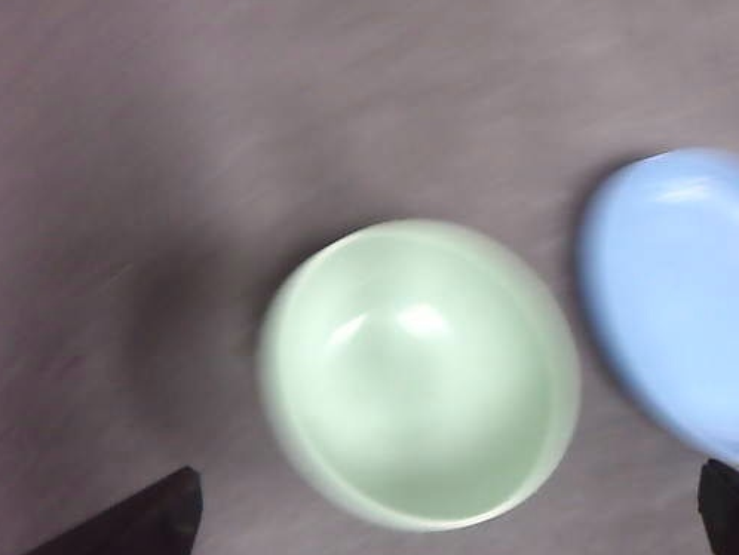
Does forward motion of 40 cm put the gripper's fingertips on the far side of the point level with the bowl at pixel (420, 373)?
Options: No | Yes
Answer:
Yes
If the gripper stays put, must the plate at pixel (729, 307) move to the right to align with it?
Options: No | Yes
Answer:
No
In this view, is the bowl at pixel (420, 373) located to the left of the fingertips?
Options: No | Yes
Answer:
Yes
